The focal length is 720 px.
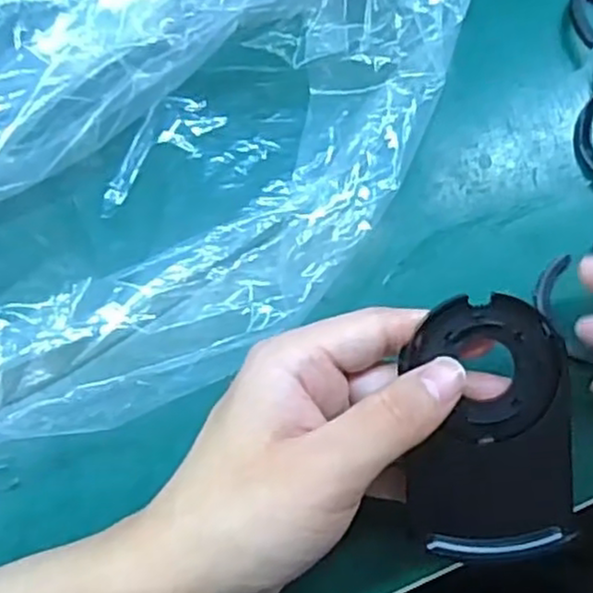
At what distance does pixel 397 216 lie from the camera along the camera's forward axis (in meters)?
0.304

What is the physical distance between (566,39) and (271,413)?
0.712 ft

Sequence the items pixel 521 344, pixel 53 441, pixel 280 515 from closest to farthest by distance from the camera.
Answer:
pixel 280 515 → pixel 521 344 → pixel 53 441

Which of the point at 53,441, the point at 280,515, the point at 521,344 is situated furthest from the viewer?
the point at 53,441

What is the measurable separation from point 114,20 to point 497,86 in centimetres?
16.6

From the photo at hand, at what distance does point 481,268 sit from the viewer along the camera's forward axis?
0.300m

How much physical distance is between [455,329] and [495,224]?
0.082 metres

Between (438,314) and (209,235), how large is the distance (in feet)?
0.360

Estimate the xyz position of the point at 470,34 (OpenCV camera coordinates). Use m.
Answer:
(0.077, -0.115, 0.319)

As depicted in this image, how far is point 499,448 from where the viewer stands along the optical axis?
24.9cm

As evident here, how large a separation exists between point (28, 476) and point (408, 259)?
0.591 ft

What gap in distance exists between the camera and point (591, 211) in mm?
300

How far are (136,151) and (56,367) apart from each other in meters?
0.096

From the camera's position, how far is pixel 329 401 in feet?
0.789

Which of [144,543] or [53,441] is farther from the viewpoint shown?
[53,441]

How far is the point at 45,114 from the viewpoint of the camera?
305 mm

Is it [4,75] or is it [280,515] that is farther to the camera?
[4,75]

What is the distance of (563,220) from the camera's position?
298mm

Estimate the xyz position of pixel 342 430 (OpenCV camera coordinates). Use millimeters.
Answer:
(14, 41, 217)

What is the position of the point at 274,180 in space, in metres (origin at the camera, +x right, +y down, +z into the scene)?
(-0.009, -0.049, 0.311)

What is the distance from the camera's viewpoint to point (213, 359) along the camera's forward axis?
0.922 ft

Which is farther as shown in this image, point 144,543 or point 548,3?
point 548,3

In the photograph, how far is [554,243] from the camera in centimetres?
29.6
